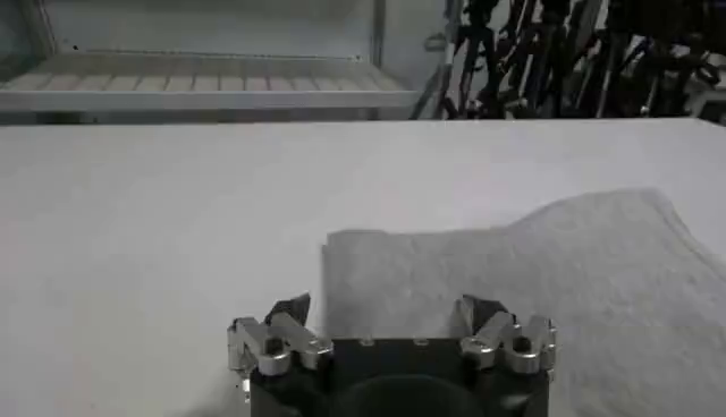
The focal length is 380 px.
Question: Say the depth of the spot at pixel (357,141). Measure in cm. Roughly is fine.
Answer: Maybe 50 cm.

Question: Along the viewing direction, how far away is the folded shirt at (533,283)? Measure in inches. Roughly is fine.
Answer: It's roughly 11 in from the lens.

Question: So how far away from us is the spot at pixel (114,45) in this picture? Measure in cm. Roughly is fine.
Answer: It's about 103 cm away.

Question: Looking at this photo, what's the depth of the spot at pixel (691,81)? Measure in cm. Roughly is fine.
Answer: It's roughly 130 cm from the lens.

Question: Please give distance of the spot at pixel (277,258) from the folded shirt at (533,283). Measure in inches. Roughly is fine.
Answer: roughly 8 in

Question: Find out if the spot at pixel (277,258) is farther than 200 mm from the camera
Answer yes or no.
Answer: yes

